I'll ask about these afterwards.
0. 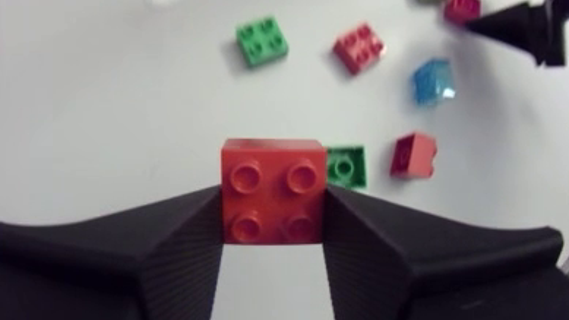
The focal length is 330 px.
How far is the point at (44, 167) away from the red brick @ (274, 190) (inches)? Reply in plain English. About 9.0 inches, straight-line.
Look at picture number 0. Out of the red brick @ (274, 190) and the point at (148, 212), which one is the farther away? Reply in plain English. the red brick @ (274, 190)
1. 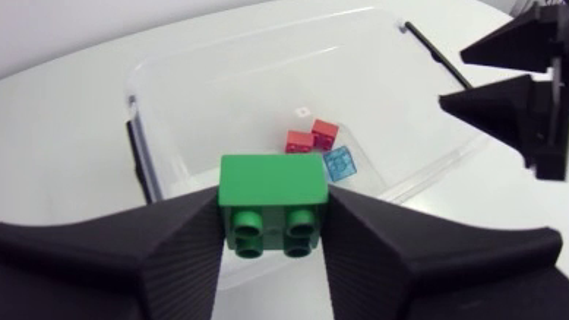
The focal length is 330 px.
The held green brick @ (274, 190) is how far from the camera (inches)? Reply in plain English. Maybe 3.9 inches.
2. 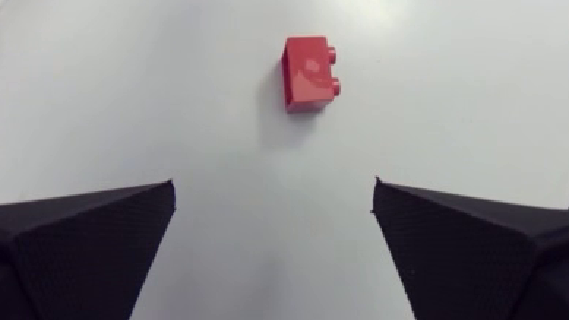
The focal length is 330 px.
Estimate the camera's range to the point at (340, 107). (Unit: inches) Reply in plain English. Approximately 7.1 inches.
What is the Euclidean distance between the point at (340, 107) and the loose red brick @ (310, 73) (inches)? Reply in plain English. roughly 1.5 inches
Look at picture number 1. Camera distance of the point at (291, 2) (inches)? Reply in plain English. About 23.4 inches from the camera.
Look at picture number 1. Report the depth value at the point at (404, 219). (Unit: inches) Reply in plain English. Roughly 2.6 inches.
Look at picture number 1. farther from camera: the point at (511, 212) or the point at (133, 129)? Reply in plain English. The point at (511, 212) is further away.
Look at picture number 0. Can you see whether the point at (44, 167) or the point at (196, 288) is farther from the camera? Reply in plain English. The point at (44, 167) is the farther one.
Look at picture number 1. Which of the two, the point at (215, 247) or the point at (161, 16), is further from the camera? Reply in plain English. The point at (161, 16), by depth.
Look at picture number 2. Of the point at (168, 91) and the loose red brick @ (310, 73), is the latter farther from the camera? Nope
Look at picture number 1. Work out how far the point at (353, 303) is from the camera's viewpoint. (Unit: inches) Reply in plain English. Its depth is about 2.8 inches.
